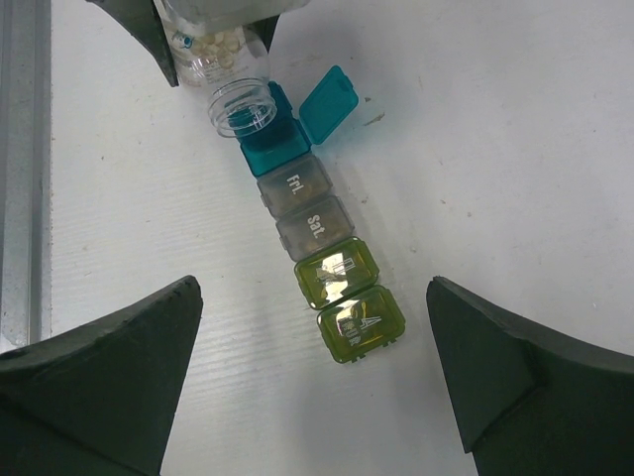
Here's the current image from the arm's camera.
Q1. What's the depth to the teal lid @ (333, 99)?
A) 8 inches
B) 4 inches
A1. A)

